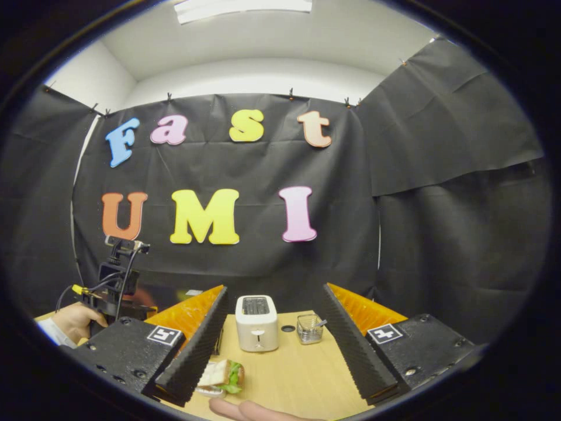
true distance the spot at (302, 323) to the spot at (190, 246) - 634 millimeters.
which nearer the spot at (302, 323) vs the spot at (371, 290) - The spot at (302, 323).
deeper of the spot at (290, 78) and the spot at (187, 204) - The spot at (290, 78).
